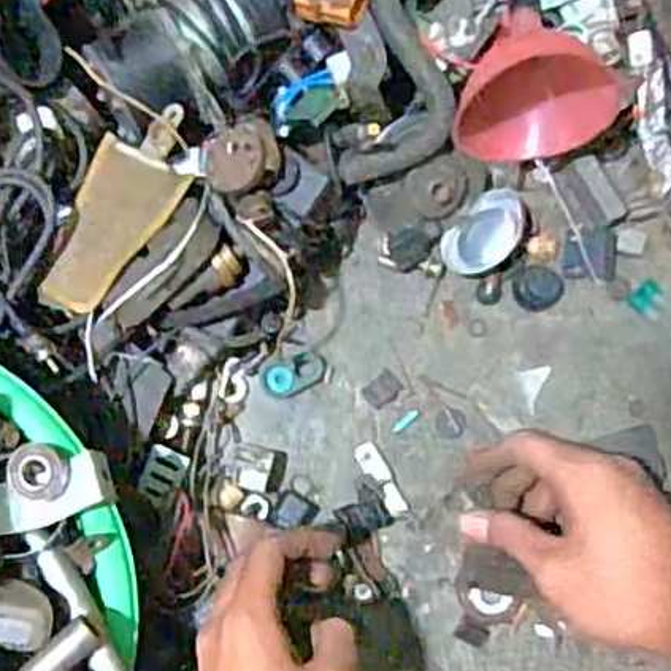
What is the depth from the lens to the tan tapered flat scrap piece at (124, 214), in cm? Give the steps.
Edge pixels: (151, 135), (63, 312)
Physical span across the line of sight ≈ 10.3 cm
Span in the image = sqrt((151 - 63)^2 + (312 - 135)^2) = 198 px
Focal length ≈ 900 px
Distance = focal length * physical span / span in the image = 900 * 10.3 / 198 = 46.8 cm
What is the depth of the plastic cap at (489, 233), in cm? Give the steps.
Edge pixels: (448, 271), (523, 201)
Physical span across the line of sight ≈ 5.8 cm
Span in the image = sqrt((523 - 448)^2 + (271 - 201)^2) = 103 px
Distance = focal length * physical span / span in the image = 900 * 5.8 / 103 = 50.7 cm
